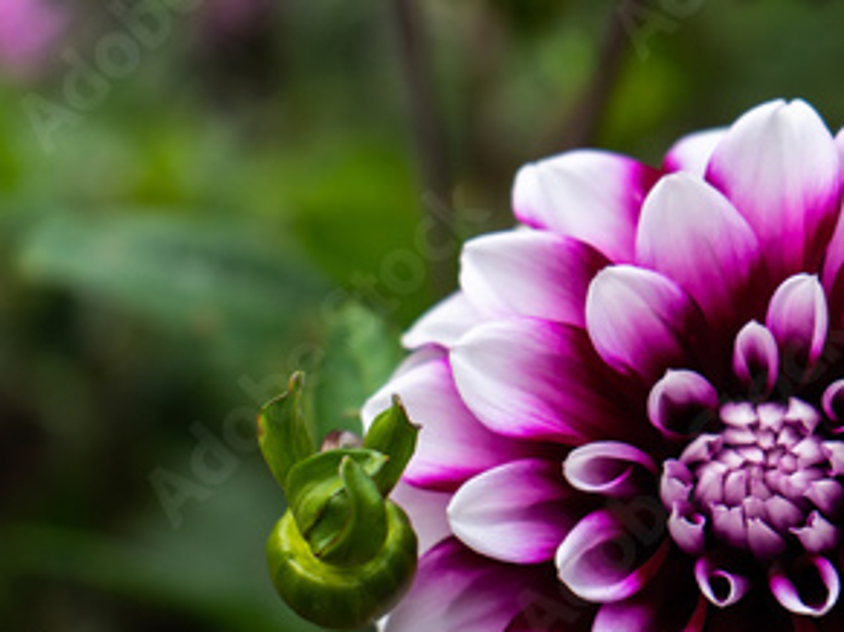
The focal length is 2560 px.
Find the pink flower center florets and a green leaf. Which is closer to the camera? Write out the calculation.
Pink flower center florets: at (758, 482), depth: about 31.3 cm
Green leaf: at (178, 271), depth: about 46.4 cm
Depths: 31.3 < 46.4
Closer: pink flower center florets
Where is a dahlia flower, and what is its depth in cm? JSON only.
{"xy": [772, 508], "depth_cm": 31.4}
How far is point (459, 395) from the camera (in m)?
0.314
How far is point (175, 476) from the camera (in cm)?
56.6
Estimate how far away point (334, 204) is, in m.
0.543
